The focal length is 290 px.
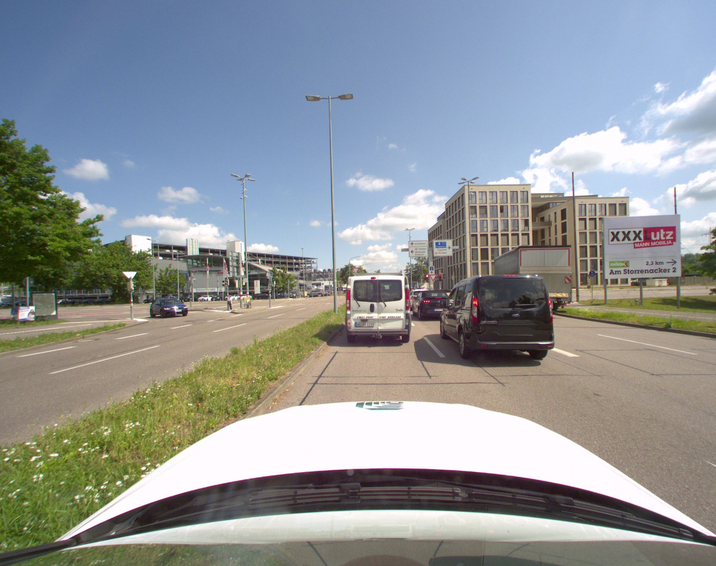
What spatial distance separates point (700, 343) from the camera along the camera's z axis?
7198 millimetres

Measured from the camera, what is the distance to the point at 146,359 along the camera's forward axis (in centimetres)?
758

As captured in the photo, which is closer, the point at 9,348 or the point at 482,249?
the point at 9,348

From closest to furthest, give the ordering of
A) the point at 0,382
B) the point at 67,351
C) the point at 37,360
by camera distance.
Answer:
the point at 0,382 → the point at 37,360 → the point at 67,351

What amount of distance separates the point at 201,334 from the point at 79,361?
433cm

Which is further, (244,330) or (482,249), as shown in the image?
(482,249)

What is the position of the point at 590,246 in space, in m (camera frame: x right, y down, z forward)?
(59.35, -9.06, 71.31)

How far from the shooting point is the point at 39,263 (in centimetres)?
2374

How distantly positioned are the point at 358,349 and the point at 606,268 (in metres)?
21.0

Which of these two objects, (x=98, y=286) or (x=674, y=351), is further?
(x=98, y=286)

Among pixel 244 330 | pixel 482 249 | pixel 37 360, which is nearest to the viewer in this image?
pixel 37 360

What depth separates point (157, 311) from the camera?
84.6 feet

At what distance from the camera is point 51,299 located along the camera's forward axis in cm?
2538

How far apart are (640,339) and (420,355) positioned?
686cm

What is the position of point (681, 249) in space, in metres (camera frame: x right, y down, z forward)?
(22.09, -2.27, 18.73)

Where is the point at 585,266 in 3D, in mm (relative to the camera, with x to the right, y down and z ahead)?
(58195, -4170, 71361)

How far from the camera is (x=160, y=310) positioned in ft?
83.1

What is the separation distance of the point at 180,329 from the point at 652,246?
29.5 metres

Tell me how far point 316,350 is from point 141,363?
393 centimetres

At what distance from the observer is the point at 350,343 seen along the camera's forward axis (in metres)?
8.48

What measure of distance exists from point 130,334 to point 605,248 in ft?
92.6

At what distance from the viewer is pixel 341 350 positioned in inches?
296

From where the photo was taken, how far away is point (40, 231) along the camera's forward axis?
67.5ft
